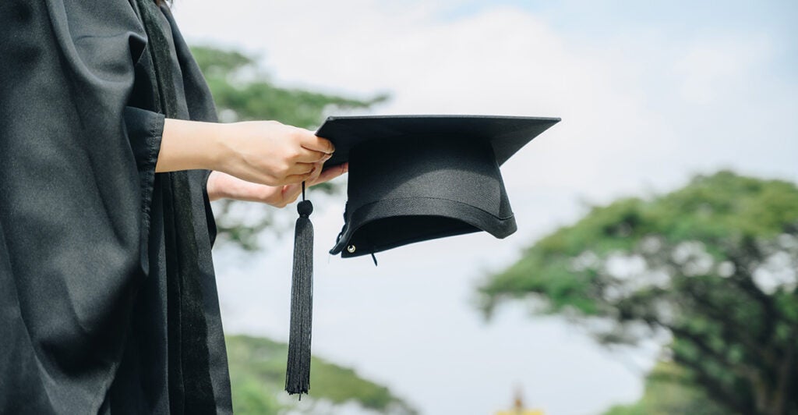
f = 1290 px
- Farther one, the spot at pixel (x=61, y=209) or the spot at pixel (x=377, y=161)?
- The spot at pixel (x=377, y=161).
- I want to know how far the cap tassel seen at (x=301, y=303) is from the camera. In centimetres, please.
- About 126.1 cm.
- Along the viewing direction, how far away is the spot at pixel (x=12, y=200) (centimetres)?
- About 109.9 cm.
